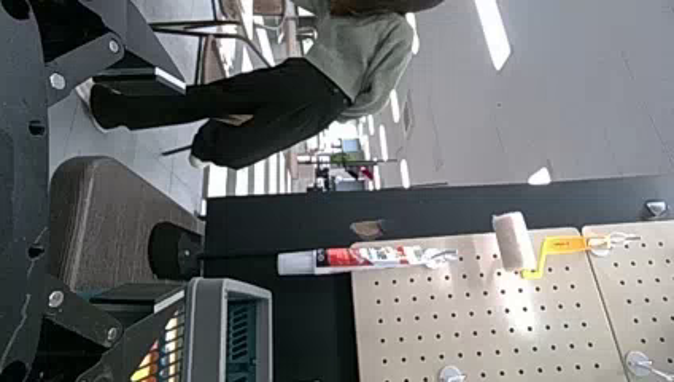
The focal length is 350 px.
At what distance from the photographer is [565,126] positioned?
2.513 m

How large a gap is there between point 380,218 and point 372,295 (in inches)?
5.65

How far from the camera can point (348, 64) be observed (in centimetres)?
116.3

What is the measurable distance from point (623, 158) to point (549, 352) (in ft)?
7.447

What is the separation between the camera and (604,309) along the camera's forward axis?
54.0 cm

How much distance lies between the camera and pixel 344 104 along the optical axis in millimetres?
1218

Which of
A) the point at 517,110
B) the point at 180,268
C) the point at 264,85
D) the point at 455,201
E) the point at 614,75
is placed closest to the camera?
the point at 180,268

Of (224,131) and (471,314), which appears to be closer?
(471,314)

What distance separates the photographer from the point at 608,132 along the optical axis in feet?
7.378

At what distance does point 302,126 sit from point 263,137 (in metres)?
0.145

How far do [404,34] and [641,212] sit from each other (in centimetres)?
85.3

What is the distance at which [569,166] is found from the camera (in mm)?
2492

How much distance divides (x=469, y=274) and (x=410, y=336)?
139 mm

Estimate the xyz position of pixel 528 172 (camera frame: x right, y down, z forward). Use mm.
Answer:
(1579, -141, 2827)

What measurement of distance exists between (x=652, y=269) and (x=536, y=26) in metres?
2.815

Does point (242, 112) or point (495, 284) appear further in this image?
point (242, 112)

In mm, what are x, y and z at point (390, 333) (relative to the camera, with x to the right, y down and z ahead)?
(81, 222, 529)

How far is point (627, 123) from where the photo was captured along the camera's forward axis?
2.150 meters

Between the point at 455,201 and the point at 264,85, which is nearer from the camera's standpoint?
the point at 455,201

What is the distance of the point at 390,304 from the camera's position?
1.780ft

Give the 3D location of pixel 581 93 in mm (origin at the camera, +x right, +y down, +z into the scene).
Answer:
(1717, -682, 2401)

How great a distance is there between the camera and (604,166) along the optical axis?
2273mm

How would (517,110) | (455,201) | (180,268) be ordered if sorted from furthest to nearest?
1. (517,110)
2. (455,201)
3. (180,268)
